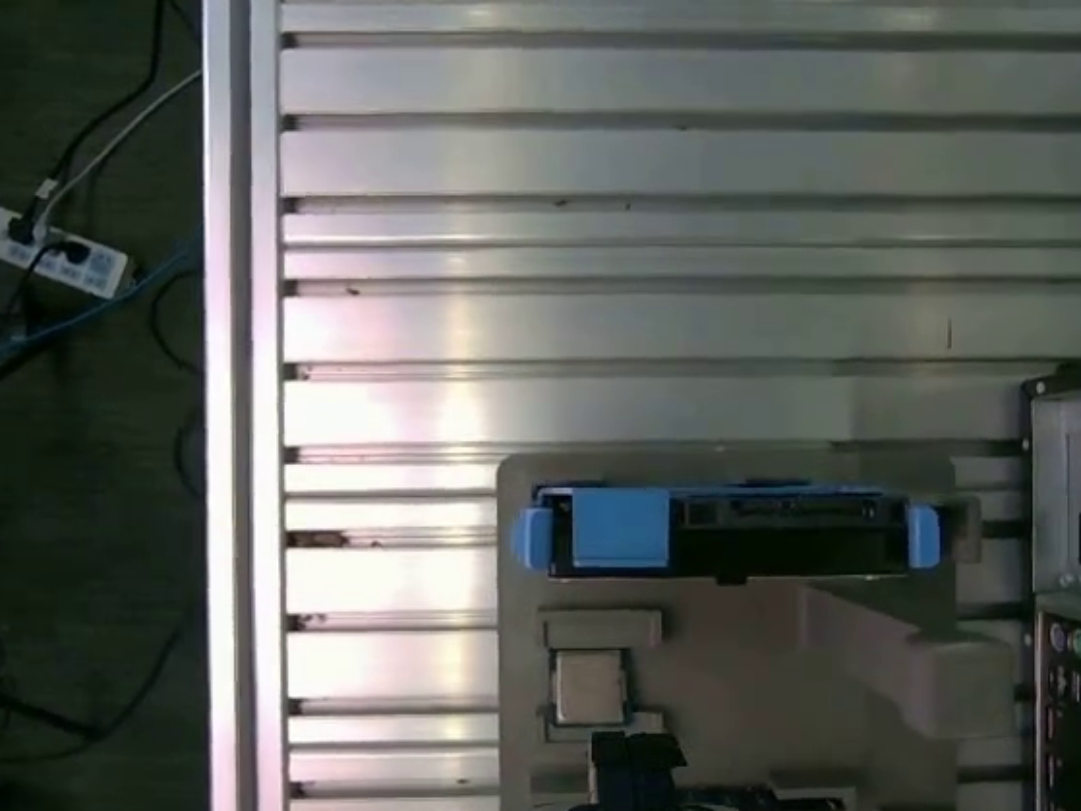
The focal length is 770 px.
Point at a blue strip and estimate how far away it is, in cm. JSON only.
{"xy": [921, 517], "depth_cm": 20.4}
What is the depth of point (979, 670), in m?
0.223
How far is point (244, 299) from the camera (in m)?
0.368
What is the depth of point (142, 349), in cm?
118.4
